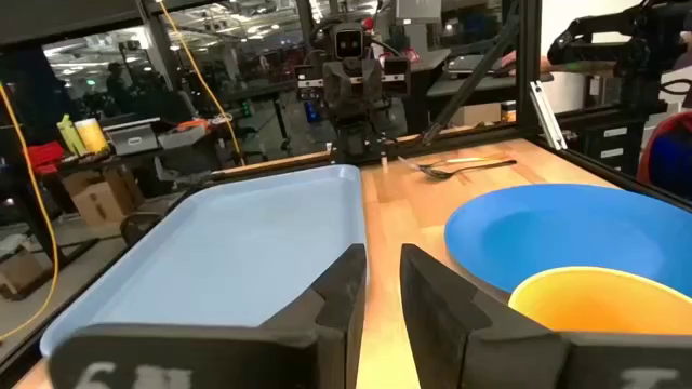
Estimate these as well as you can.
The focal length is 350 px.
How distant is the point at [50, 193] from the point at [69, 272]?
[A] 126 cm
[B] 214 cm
A
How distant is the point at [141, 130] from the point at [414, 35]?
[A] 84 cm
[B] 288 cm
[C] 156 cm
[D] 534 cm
C
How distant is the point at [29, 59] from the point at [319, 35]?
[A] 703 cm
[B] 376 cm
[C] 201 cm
B
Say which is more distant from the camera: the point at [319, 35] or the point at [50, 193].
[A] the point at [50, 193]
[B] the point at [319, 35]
A
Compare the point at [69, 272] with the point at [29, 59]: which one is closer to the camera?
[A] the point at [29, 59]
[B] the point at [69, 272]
B
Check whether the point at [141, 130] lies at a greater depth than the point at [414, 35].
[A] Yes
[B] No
A
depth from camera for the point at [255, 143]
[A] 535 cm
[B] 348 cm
B
